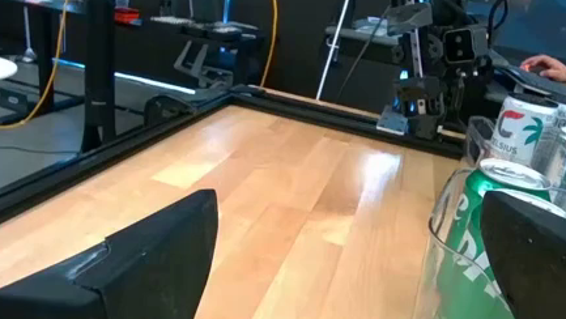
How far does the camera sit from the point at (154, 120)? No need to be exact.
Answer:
68 cm
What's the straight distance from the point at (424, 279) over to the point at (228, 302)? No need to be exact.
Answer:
15 cm
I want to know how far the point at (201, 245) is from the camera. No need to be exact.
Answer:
9 cm
